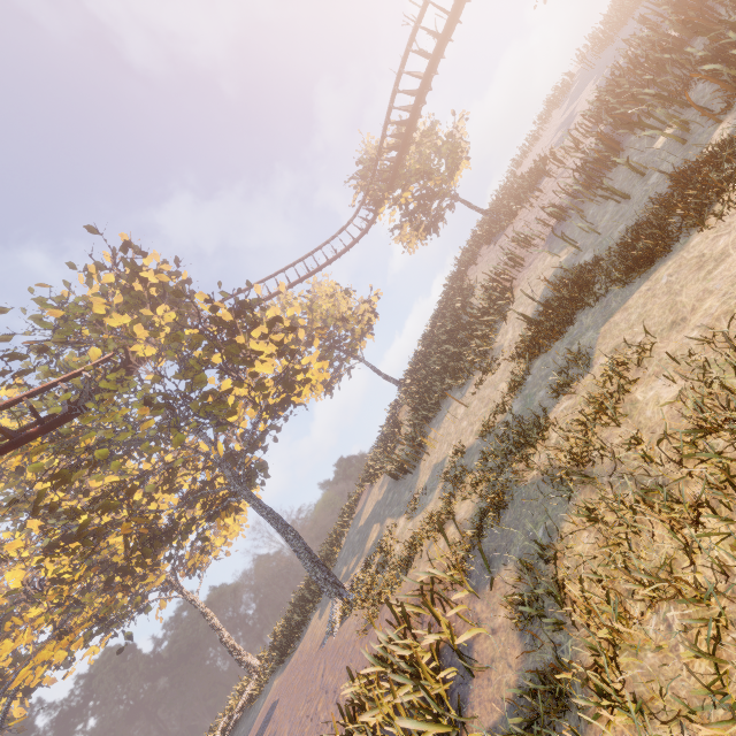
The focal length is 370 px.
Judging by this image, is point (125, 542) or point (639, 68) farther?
point (125, 542)

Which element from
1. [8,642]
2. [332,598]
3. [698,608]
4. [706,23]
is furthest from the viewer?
[8,642]

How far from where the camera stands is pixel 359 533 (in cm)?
2203

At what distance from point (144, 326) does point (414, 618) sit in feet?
60.4

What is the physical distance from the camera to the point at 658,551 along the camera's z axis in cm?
380

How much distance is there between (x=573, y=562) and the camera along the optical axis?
4.83m

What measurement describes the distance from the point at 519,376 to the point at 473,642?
21.5ft

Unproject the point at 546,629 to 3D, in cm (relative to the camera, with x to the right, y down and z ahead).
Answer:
(223, 326, 459)

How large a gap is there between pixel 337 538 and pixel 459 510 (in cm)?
1926

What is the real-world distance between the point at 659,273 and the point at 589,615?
6.18 m

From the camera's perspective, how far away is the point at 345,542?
977 inches

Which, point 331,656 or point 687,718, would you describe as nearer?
point 687,718

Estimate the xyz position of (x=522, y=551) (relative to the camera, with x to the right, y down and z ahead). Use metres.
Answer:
(2.54, 3.01, 6.03)

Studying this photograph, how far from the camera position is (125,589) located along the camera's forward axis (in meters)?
20.2

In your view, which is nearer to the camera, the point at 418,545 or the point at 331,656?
the point at 418,545

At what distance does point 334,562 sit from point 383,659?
59.3 feet

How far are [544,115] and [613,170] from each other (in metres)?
29.8

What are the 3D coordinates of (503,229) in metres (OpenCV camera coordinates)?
(9.29, -9.53, 25.31)

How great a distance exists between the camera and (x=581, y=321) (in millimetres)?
9023

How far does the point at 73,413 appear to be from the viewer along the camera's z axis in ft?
42.3

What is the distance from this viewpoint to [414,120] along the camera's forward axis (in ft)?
72.2

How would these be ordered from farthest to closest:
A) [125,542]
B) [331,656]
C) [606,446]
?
1. [125,542]
2. [331,656]
3. [606,446]

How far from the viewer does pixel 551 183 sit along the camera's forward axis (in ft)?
65.4
